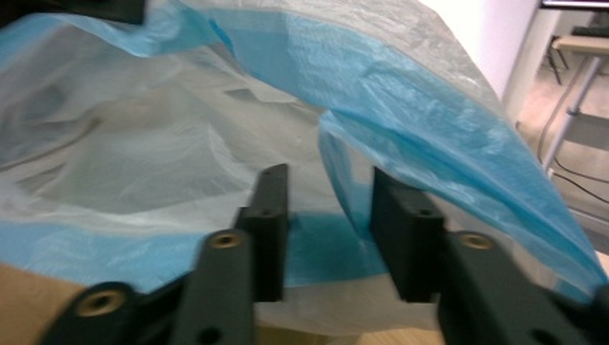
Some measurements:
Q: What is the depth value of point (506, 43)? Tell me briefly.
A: In camera coordinates, point (506, 43) has a depth of 1.41 m.
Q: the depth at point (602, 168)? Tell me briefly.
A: From where the picture was taken, point (602, 168) is about 1.76 m away.
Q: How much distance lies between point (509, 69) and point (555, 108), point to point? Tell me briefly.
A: As the crow flies, point (509, 69) to point (555, 108) is 1.50 m.
